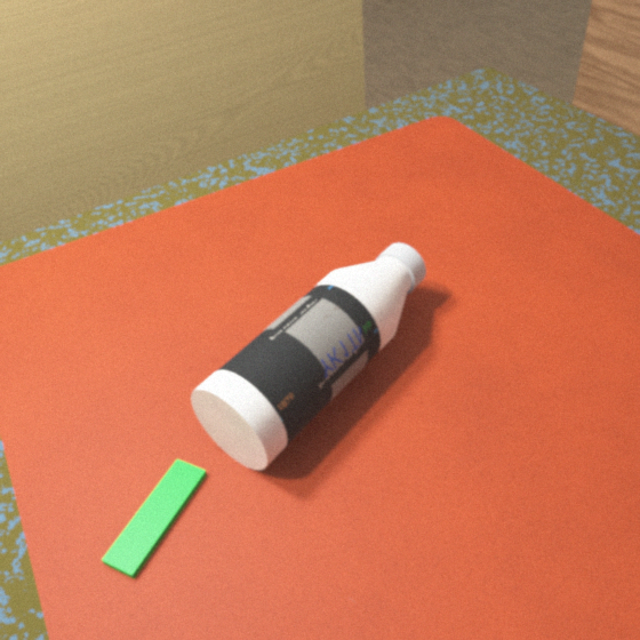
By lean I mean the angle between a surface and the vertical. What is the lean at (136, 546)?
90°
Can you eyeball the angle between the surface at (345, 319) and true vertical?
56°
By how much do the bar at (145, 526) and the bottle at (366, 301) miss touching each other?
16 millimetres
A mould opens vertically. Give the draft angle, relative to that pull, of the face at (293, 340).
81°
